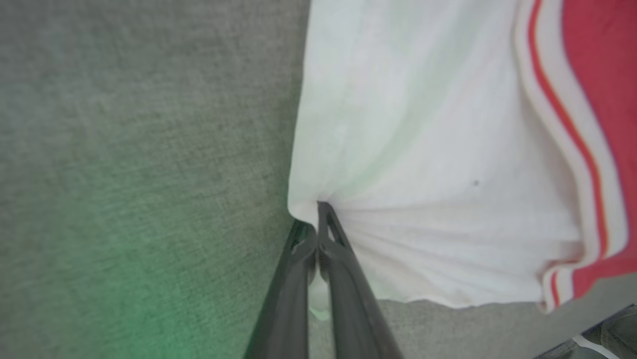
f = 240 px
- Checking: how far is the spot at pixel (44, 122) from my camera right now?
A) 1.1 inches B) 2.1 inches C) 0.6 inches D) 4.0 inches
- B) 2.1 inches
